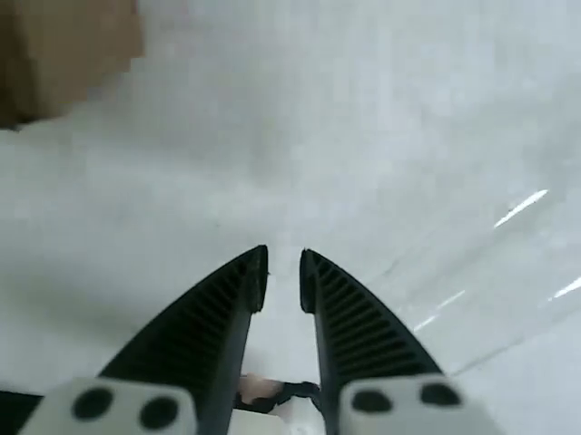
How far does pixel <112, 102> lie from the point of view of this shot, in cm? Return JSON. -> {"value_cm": 14.0}
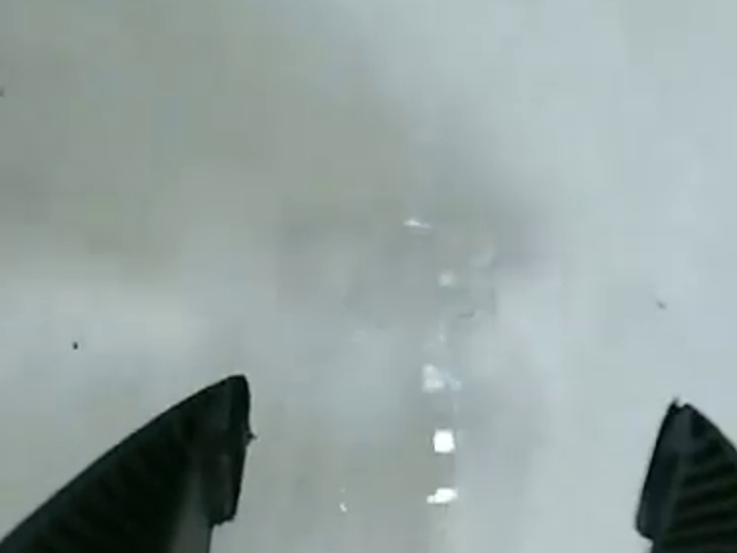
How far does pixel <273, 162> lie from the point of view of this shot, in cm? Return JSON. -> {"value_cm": 14.2}
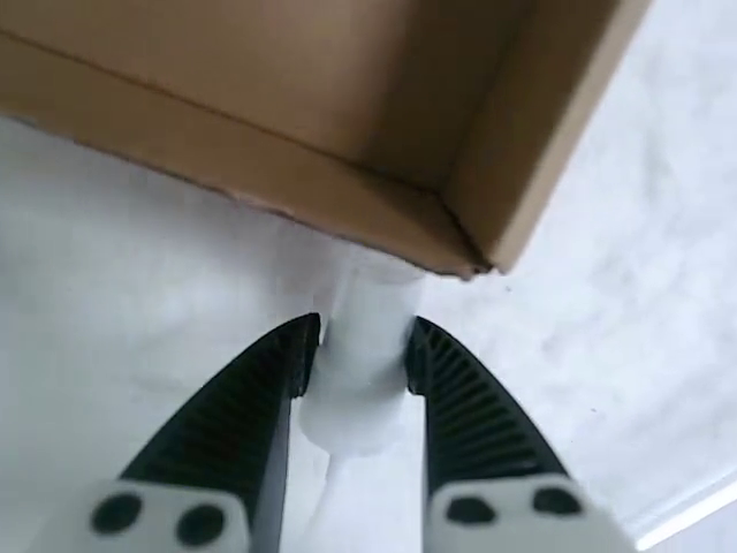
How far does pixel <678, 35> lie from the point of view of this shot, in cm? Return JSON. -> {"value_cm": 13.1}
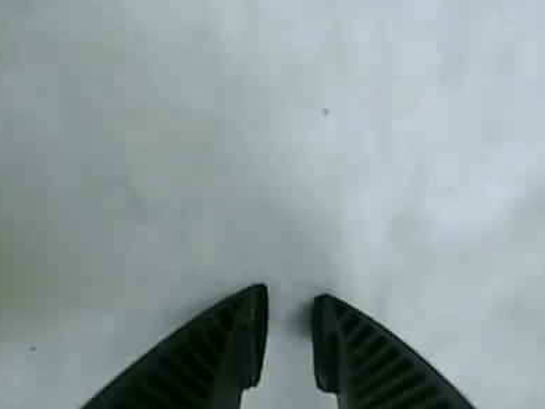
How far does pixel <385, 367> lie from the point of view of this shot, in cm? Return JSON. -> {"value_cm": 10.5}
